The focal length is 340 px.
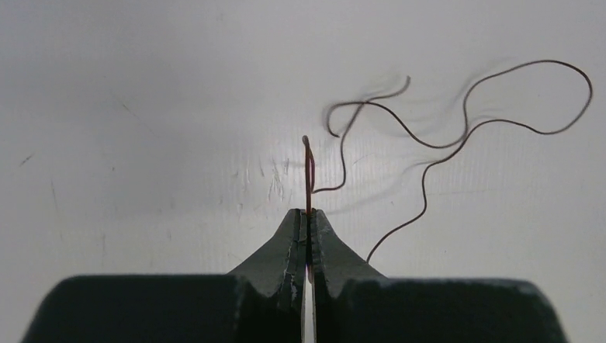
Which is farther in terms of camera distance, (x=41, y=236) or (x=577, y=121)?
(x=577, y=121)

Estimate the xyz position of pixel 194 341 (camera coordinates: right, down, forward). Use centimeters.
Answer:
(-0.9, 1.4, 2.8)

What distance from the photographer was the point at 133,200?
260 mm

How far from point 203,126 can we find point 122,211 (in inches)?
3.58

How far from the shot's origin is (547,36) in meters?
0.305

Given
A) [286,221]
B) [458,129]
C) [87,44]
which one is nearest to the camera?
[286,221]

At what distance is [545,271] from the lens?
1.130 ft

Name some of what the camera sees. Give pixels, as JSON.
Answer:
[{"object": "cable", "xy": [476, 126]}]

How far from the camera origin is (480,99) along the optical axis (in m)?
0.301

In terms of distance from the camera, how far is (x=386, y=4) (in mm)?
274

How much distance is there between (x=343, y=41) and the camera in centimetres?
27.2

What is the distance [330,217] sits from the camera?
0.956 feet

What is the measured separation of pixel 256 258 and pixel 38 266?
258 millimetres

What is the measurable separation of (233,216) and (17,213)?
15.6 cm

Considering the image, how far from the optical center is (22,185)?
0.805 feet

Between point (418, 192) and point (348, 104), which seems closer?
point (348, 104)

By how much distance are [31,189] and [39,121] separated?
51 millimetres

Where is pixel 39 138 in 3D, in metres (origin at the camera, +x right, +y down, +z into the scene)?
(-0.190, -0.024, 0.243)
